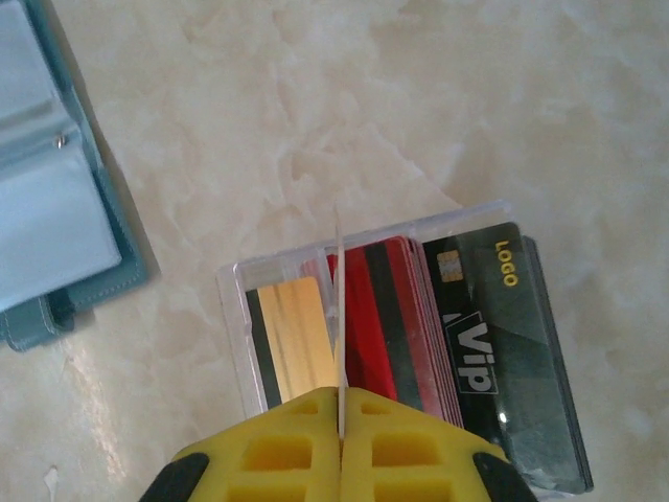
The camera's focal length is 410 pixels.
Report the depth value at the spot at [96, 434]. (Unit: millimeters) It's 191 millimeters away.
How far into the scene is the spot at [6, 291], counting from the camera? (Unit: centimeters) That's 18.0 centimeters.
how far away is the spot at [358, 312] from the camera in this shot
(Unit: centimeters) 15.6 centimeters.
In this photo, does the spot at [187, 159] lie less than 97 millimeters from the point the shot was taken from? nope
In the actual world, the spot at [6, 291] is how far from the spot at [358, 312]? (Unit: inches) It's about 6.2 inches.
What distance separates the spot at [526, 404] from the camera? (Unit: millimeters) 137 millimeters or so.
